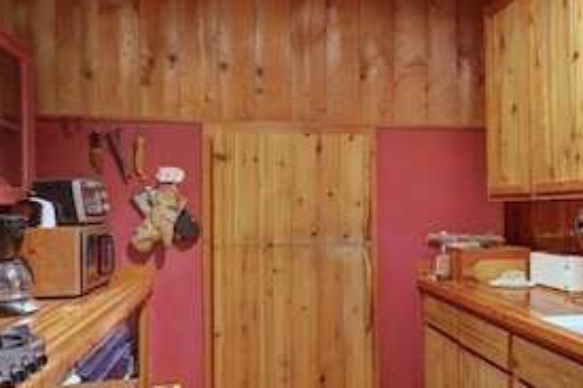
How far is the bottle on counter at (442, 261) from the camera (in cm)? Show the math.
Endpoints: (442, 238), (442, 279)
Actual span ≈ 21.4 cm
Apparent span = 279 - 238 = 41 px
Focal length ≈ 580 px
Distance from the camera = focal length · actual span / apparent span = 580 · 21.4 / 41 = 302.7 cm
